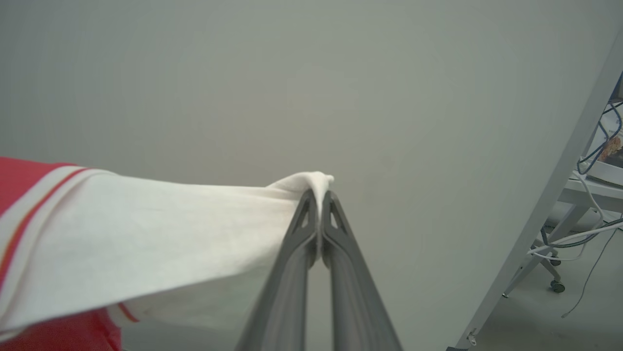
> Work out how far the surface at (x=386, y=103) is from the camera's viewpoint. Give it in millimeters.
It's 337mm away.
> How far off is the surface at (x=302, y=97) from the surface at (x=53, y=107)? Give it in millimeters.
approx 450mm
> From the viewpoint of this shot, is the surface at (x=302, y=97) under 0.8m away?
Yes
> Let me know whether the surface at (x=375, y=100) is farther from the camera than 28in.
No
